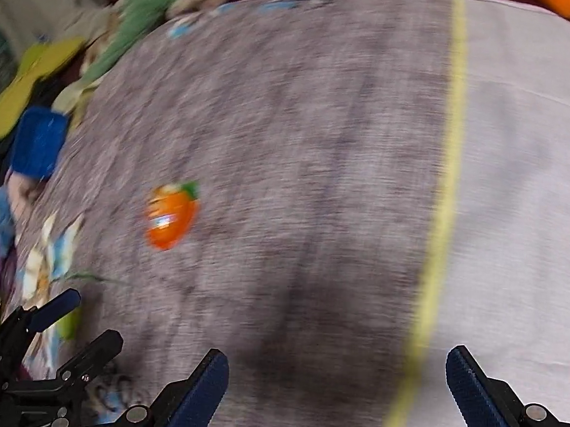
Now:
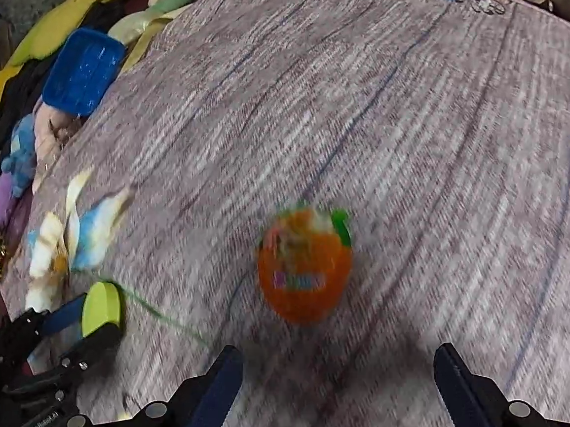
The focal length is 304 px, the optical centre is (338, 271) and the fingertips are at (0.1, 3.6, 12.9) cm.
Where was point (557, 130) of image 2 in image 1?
[354, 72]
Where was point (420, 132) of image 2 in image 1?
[243, 116]
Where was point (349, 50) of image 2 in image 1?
[207, 78]
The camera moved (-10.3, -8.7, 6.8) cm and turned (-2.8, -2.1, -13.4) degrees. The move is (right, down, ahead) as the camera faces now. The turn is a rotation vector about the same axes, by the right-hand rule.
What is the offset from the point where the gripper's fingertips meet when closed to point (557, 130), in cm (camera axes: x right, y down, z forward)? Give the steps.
Same point in image 1: (354, 72)
Lens distortion: too large to triangulate
Estimated depth ≈ 17.7 cm
Right of the camera ≈ 17.6 cm
Down from the camera ≈ -11.3 cm
Offset = (right, down, depth) − fingertips = (17.6, -11.3, 17.7) − (0.1, 3.6, 12.9) = (17.5, -14.9, 4.8) cm
Between the fingers? no
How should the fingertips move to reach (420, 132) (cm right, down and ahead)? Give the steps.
Same point in image 1: (243, 116)
Lens distortion: too large to triangulate
Estimated depth ≈ 19.1 cm
Right of the camera ≈ 5.7 cm
Down from the camera ≈ -9.7 cm
Offset = (right, down, depth) − fingertips = (5.7, -9.7, 19.1) − (0.1, 3.6, 12.9) = (5.6, -13.3, 6.2) cm
Between the fingers? no
